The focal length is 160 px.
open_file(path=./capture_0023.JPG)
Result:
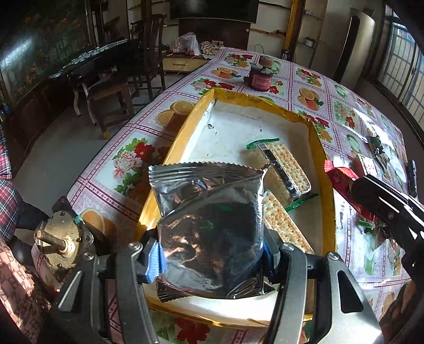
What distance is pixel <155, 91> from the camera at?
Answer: About 157.0cm from the camera.
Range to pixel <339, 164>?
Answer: That's 22.8cm.
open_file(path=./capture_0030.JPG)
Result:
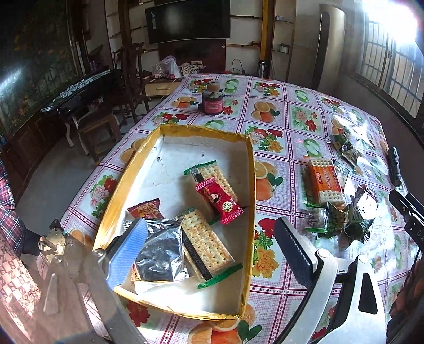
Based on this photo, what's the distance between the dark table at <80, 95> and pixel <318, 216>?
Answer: roughly 171.4cm
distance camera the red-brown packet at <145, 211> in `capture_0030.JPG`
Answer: About 19.8cm.
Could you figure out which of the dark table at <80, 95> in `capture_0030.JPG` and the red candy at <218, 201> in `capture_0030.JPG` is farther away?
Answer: the dark table
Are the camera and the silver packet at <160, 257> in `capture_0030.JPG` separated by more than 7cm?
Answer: Yep
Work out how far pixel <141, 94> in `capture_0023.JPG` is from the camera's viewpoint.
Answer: Maybe 162.8cm.
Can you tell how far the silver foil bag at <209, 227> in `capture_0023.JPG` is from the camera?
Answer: Depth: 8.1cm.
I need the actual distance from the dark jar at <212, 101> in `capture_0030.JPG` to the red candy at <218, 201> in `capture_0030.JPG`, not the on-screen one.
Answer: My estimate is 28.6cm.
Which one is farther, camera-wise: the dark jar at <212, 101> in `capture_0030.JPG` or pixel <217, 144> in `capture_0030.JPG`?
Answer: Farther: the dark jar at <212, 101> in `capture_0030.JPG`
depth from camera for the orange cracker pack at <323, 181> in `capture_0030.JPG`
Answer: It's 23.7cm away.
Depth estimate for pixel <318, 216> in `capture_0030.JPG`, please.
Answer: I'd say 19.8cm.
